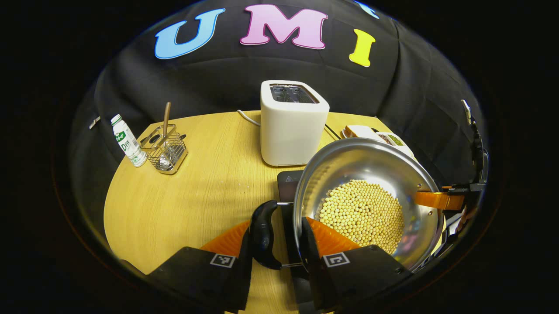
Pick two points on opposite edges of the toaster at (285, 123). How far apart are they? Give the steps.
Physical span: about 11.9 cm
Opposite edges: (260, 123), (325, 123)
Span in pixels = 325 - 260 = 65 px
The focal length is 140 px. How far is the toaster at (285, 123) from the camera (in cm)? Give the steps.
Distance from the camera = focal length * physical span / span in pixels = 140 * 11.9 / 65 = 25.6 cm
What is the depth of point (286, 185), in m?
0.244
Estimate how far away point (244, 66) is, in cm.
45.7
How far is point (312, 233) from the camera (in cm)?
10.1
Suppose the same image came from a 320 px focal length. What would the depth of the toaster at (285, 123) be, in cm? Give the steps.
Distance from the camera = focal length * physical span / span in pixels = 320 * 11.9 / 65 = 58.6 cm
